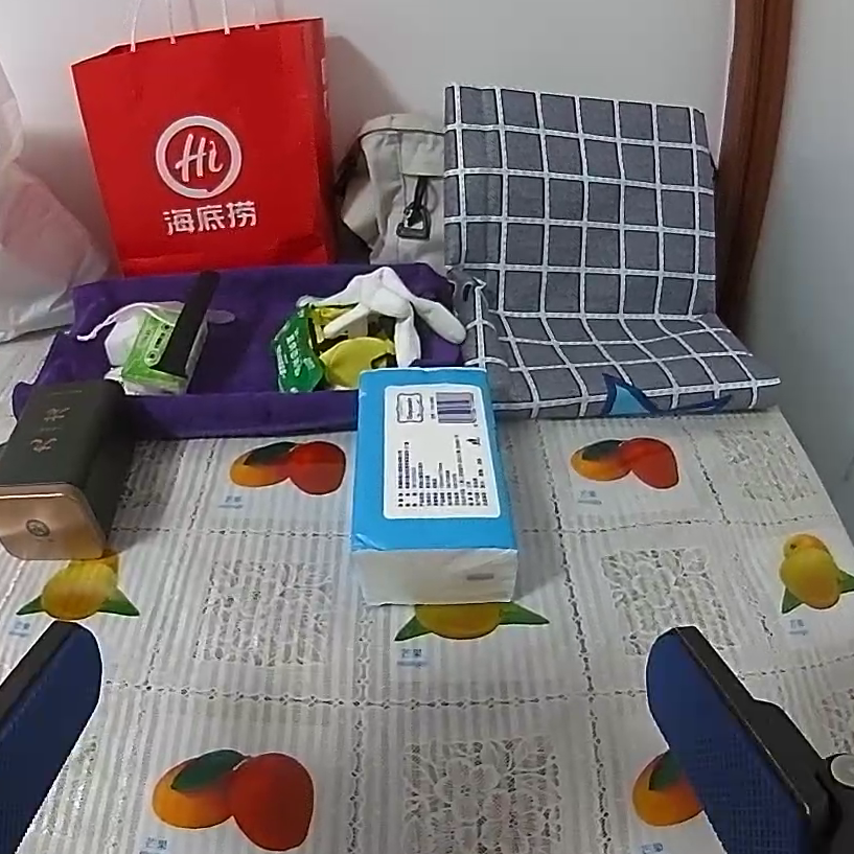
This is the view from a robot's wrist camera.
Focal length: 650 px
Which of the checked grey bag located at (579, 206) or the blue tissue pack would throw a shadow covering more area if both stood equally far from a single light?
=> The checked grey bag
If a hand at the photo's centre retreats from the checked grey bag located at (579, 206), does it go left or right?
=> Left
To describe the checked grey bag located at (579, 206) compared to the blue tissue pack in real life, which word is inaccurate, smaller or bigger?
=> Smaller
Should a planner that only sees the left half of the picture be able to grasp the checked grey bag located at (579, 206)?
=> No
